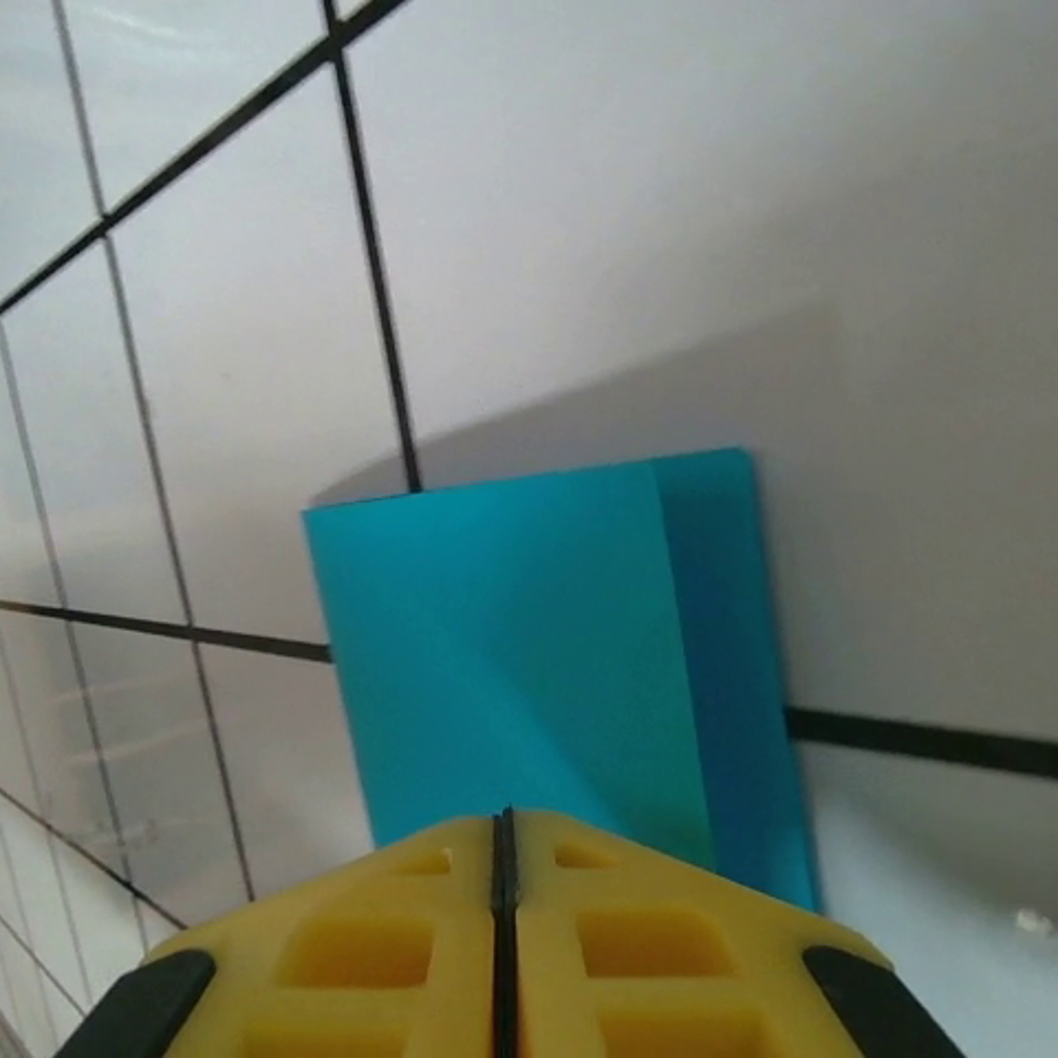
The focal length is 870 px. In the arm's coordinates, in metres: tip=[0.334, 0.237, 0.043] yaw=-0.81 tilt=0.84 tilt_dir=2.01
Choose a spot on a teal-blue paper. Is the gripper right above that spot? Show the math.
Teal-blue paper: at (554, 640)
Going straight down, the gripper lands at: (594, 809)
Gap right in the image ~ -0.006 m
Gap up in the image ~ 0.020 m
Image right, in the arm's axes = (cos(yaw), sin(yaw)) = (cos(-0.81), sin(-0.81)) = (0.689, -0.724)
Image up, in the arm's axes = (-sin(yaw), cos(yaw)) = (0.724, 0.689)
Move = gap right * image right + gap up * image up = -0.006 * (0.689, -0.724) + 0.020 * (0.724, 0.689) = (0.010, 0.018) m
New position = tip + move = (0.334, 0.237) + (0.010, 0.018) = (0.344, 0.255) m
Length of the move = sqrt(0.010**2 + 0.018**2) = 0.021 m
Lined up (within 0.02 m)? 0.021 >= 0.02, so no
